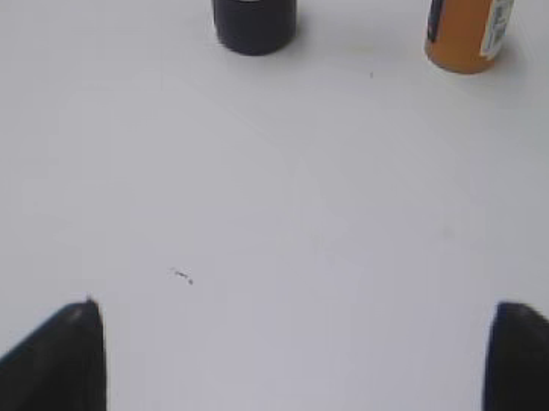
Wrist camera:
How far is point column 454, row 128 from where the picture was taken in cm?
45.9

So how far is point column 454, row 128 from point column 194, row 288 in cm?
19.4

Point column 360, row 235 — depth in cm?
40.4

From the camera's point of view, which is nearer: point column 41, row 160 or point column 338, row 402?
point column 338, row 402

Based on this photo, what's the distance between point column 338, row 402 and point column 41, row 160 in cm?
21.9

